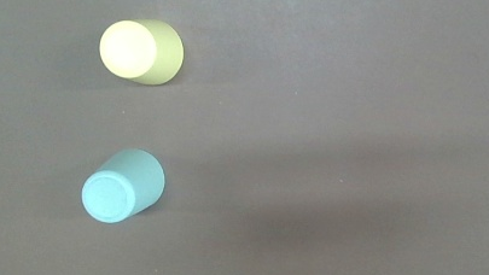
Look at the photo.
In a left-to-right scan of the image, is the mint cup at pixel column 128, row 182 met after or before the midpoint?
Before
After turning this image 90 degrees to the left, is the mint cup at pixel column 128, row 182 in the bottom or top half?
Bottom
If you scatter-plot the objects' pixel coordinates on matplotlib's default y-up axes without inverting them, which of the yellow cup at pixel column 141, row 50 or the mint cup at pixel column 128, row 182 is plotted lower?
The yellow cup
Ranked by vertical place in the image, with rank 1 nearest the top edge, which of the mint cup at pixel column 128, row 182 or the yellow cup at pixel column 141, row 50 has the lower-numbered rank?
The yellow cup
